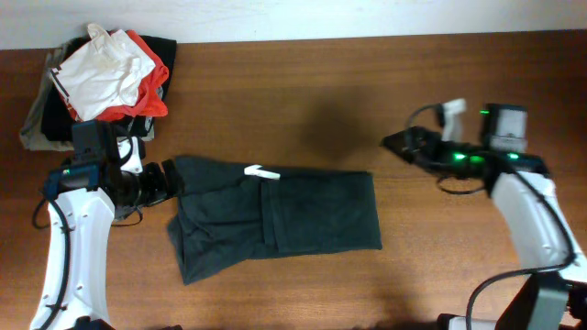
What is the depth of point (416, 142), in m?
0.712
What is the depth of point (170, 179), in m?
0.726
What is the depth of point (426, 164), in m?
0.713
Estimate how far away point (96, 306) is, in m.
0.432
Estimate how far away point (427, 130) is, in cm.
71.7
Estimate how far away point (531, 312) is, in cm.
42.5
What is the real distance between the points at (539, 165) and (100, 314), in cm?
58.8
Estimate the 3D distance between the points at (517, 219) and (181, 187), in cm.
51.7
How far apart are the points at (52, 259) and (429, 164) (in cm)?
56.4
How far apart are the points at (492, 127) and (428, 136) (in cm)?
10.2
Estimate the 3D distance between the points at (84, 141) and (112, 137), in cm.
4.4
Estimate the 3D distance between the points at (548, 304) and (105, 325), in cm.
44.0
